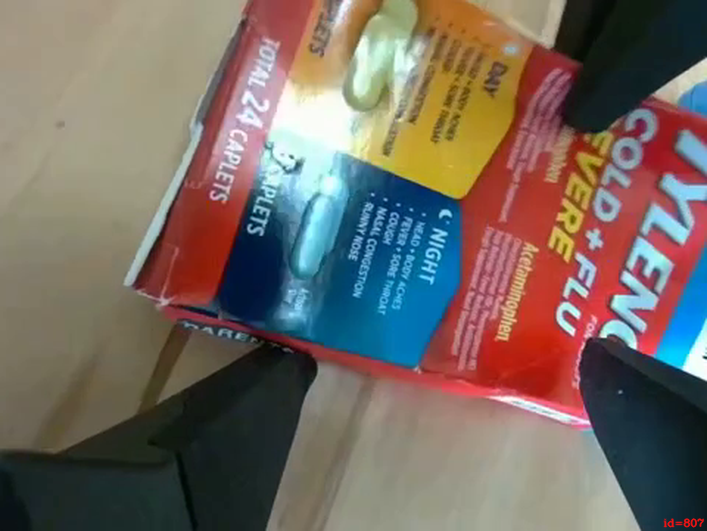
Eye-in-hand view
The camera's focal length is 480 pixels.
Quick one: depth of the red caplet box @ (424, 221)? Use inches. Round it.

The camera sees the red caplet box @ (424, 221) at a depth of 4 in.

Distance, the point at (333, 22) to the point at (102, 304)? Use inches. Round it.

Going straight from the point at (333, 22) to the point at (102, 304) covers 3 in.

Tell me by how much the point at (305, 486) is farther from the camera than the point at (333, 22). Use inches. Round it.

The distance from the camera to the point at (305, 486) exceeds that to the point at (333, 22) by 1 in.

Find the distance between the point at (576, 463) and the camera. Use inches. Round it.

The distance from the camera to the point at (576, 463) is 5 in.

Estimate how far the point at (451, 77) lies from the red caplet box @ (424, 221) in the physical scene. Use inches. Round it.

The distance separating the red caplet box @ (424, 221) and the point at (451, 77) is roughly 1 in.

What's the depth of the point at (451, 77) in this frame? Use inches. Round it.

In this image, the depth of the point at (451, 77) is roughly 4 in.

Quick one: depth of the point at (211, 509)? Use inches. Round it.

From where the picture was taken, the point at (211, 509) is about 3 in away.

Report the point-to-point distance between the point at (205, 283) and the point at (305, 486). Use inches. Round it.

As the crow flies, the point at (205, 283) to the point at (305, 486) is 2 in.

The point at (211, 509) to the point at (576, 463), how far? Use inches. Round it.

The distance of the point at (211, 509) from the point at (576, 463) is about 4 in.

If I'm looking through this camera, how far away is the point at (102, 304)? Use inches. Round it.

The scene depth at the point at (102, 304) is 4 in.

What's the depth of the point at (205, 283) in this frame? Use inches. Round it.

The distance between the lens and the point at (205, 283) is 3 in.

